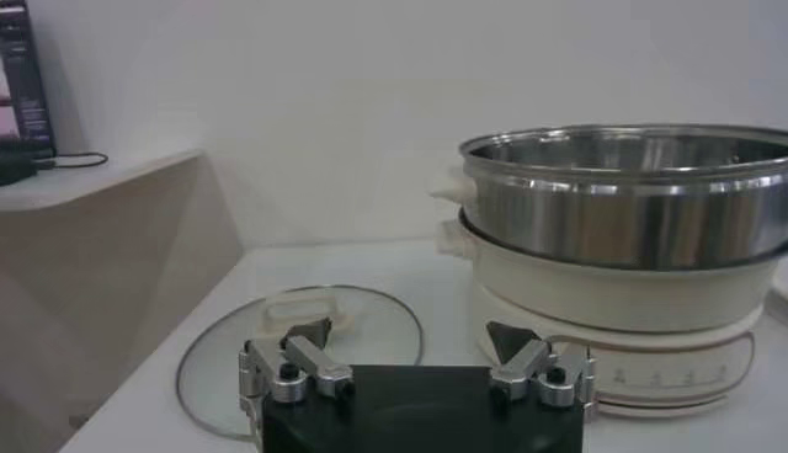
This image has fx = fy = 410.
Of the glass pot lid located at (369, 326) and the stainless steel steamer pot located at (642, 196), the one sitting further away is the glass pot lid.
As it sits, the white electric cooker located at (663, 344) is 6 inches tall.
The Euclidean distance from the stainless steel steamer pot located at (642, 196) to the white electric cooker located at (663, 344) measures 5 inches.
